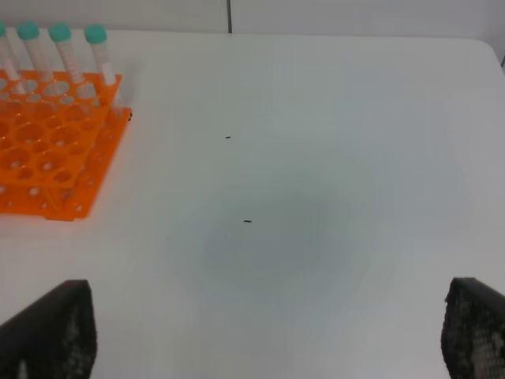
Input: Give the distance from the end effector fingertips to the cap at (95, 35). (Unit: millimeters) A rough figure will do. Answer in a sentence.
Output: The cap at (95, 35) lies roughly 432 mm from the fingertips.
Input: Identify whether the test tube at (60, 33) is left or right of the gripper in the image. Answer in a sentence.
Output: To bring the tool in line with the test tube at (60, 33), nudge it left.
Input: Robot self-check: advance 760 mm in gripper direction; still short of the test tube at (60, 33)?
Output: no
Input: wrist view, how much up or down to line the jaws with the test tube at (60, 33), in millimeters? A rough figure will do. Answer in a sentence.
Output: Looking through the wrist camera, the vertical separation between the gripper's forward line and the test tube at (60, 33) is 38 mm up.
